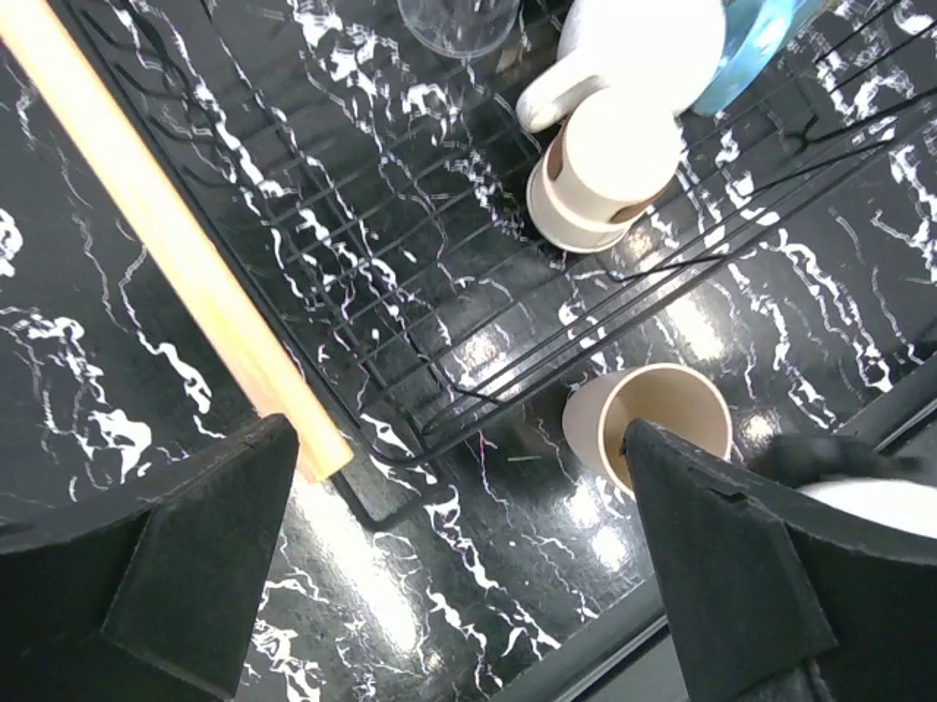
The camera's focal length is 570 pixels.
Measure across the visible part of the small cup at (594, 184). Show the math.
True size ≈ 10.4 cm
Opposite edges: (553, 243), (652, 102)
Size in pixels = √((652 - 553)² + (243 - 102)²) = 172 px
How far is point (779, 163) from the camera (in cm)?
44.8
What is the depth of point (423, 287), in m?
0.402
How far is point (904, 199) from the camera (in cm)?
46.4
